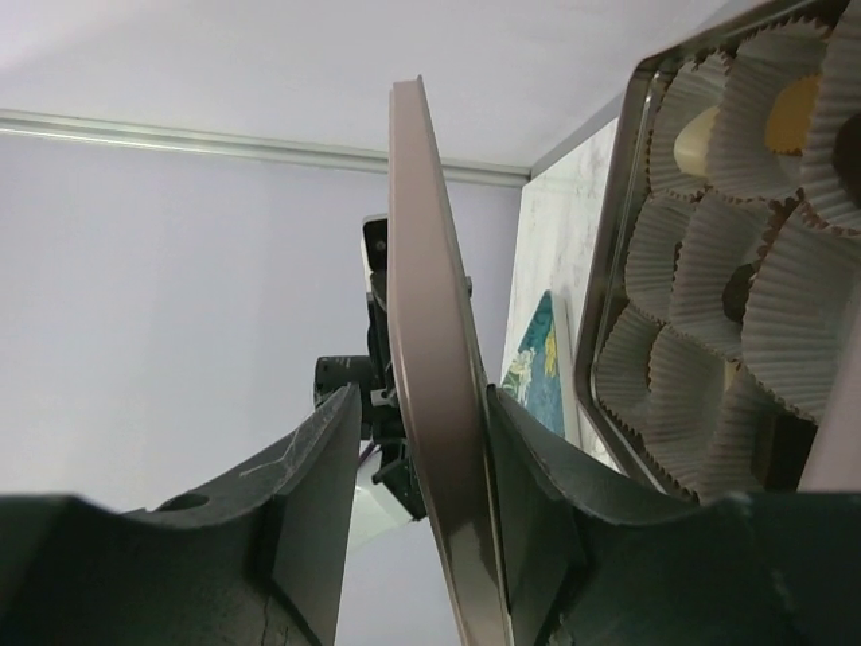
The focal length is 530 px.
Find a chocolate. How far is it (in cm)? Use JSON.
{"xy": [736, 290], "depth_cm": 21.4}
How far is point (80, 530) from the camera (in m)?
0.035
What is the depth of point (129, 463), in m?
0.857
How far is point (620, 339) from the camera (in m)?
0.299
